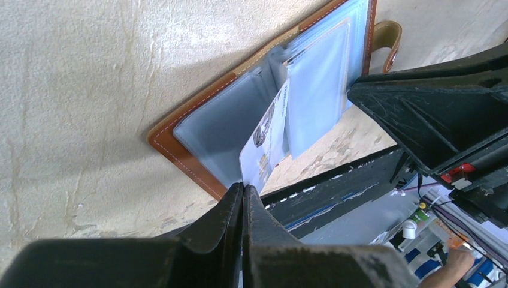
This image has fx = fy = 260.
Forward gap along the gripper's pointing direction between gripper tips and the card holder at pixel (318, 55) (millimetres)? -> 58 mm
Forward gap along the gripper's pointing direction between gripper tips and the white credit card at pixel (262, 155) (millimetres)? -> 8 mm
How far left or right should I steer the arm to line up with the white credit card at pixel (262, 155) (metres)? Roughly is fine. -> right: 0.01 m
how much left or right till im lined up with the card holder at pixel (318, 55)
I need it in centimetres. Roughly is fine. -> right: 4 cm
